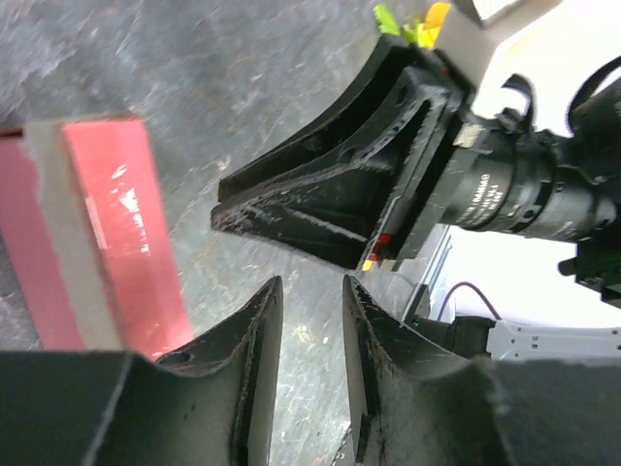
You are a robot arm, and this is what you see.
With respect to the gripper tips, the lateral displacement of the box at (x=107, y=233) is 2.3 inches to the left.
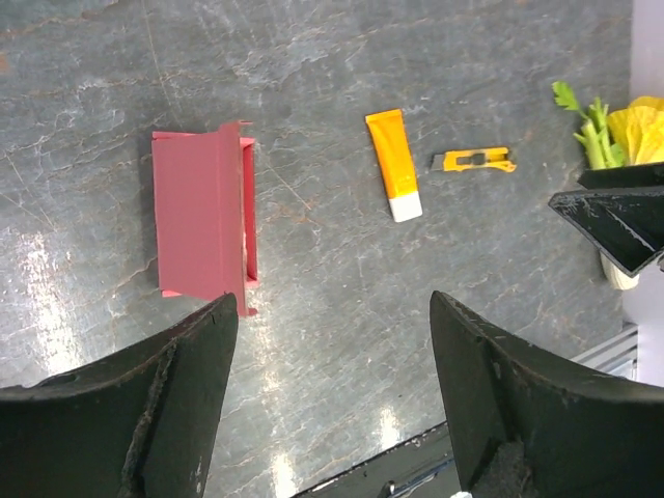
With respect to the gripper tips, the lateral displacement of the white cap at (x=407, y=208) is 3.1 inches to the right.
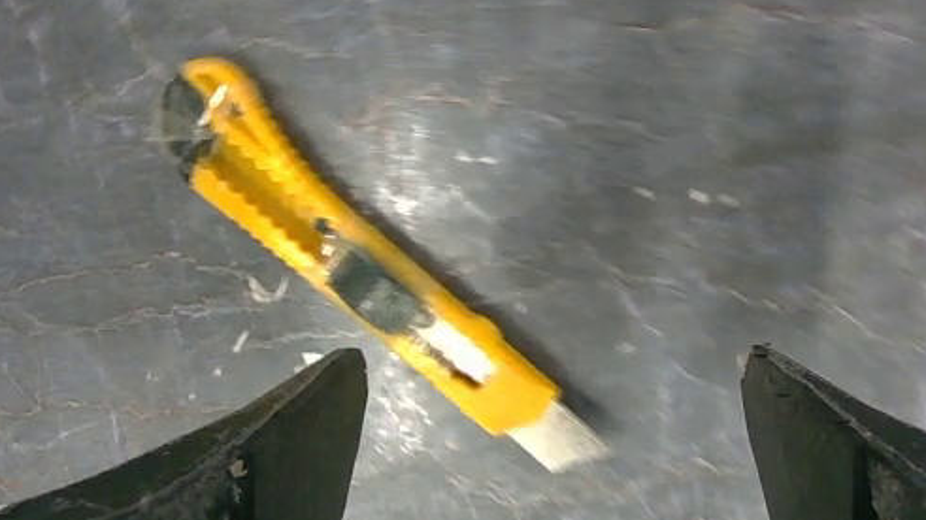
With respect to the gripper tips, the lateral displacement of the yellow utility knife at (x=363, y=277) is 1.9 inches to the left.
